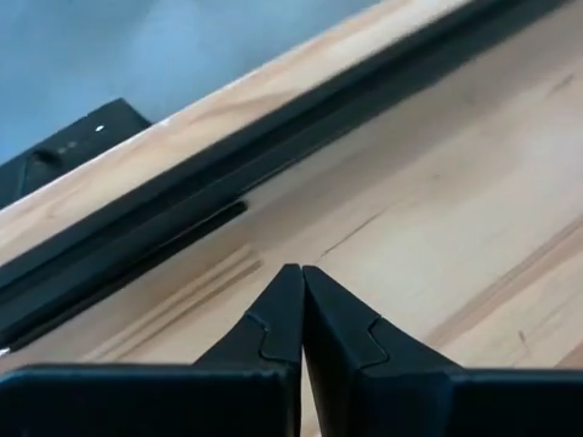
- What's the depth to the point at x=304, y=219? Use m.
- about 0.16 m
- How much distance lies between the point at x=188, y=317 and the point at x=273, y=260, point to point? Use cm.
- about 4 cm
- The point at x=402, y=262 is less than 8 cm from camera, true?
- nope
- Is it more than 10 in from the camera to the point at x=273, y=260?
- nope
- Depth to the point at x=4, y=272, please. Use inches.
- about 5 in
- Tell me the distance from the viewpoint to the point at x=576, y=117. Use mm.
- about 179 mm
